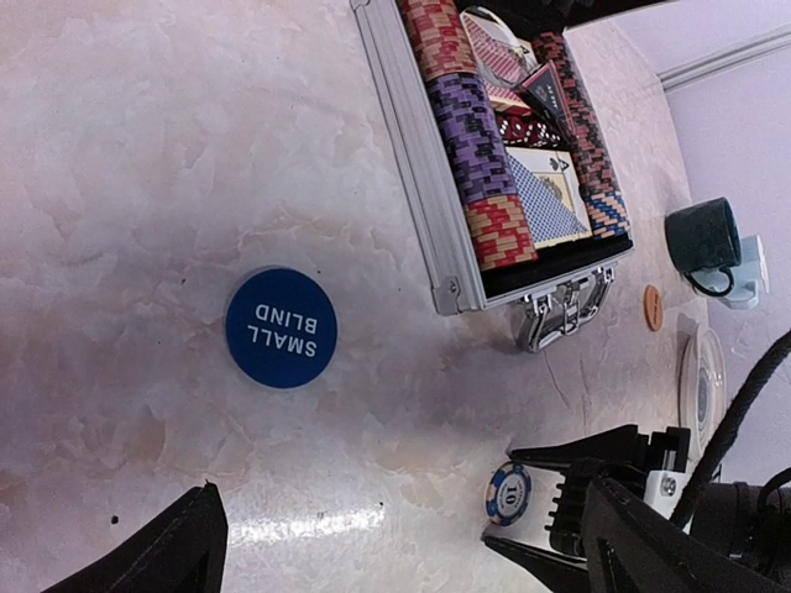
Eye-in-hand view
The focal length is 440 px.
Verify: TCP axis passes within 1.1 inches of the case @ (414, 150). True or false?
false
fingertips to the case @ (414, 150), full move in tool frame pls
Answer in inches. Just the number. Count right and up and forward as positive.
[0.3, 2.4, 6.4]
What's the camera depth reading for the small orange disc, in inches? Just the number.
15.9
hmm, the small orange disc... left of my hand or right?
right
